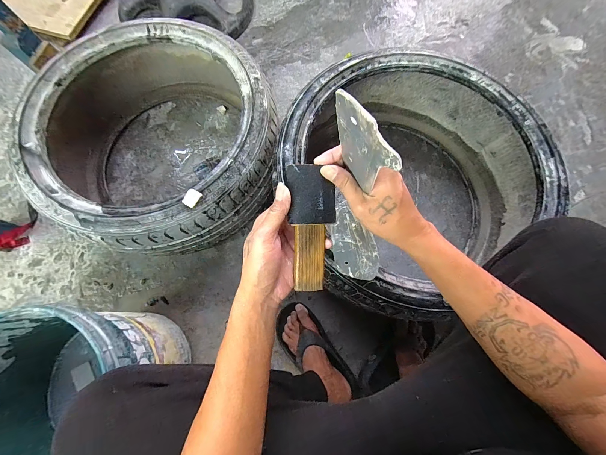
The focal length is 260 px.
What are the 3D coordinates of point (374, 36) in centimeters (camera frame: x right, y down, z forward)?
(28.3, -75.2, 101.8)

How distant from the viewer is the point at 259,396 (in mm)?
287

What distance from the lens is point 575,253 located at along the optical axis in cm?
31.4

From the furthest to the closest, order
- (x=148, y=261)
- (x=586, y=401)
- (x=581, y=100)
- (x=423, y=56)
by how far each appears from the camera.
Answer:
(x=581, y=100) > (x=148, y=261) > (x=423, y=56) > (x=586, y=401)

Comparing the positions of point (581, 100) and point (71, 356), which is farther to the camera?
point (581, 100)

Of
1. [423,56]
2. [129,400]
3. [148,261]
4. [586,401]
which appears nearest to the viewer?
[586,401]

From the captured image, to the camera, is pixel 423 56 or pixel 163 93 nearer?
pixel 423 56

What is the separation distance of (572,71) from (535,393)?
131.8 centimetres

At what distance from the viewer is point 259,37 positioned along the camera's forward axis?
984 millimetres

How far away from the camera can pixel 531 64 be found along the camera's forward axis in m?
0.995

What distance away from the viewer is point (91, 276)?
2.351 feet

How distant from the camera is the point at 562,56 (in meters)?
1.017

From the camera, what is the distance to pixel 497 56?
1008 mm

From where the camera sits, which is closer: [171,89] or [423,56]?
[423,56]

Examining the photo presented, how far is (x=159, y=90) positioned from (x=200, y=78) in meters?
0.139

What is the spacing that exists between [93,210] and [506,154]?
1.007 m

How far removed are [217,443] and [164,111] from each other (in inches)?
36.79

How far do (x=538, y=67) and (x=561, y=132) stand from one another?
1.007 feet

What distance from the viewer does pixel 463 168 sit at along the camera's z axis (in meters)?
0.810

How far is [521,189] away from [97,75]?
1224mm

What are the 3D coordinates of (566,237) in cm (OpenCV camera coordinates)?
(32.5, 1.3, 31.9)

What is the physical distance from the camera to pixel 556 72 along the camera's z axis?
3.224 ft

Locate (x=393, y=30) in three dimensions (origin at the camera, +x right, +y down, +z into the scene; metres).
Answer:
(0.359, -0.783, 1.028)
